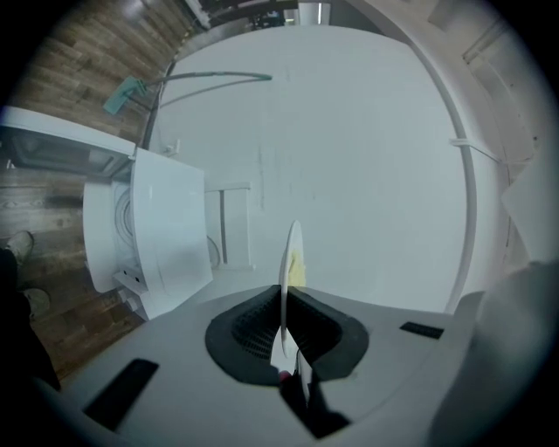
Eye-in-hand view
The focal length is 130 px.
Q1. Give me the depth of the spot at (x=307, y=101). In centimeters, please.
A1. roughly 44.9cm

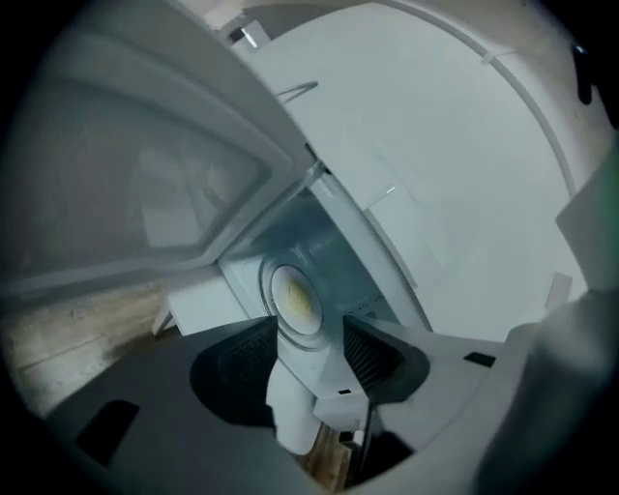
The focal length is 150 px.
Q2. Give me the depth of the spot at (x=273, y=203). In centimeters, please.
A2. roughly 17.2cm

